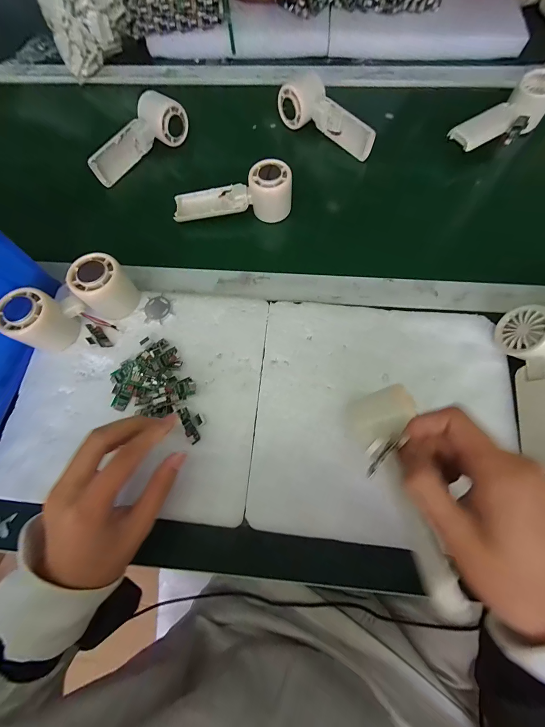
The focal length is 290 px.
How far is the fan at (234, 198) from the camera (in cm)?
40.5
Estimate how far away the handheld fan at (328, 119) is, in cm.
44.7
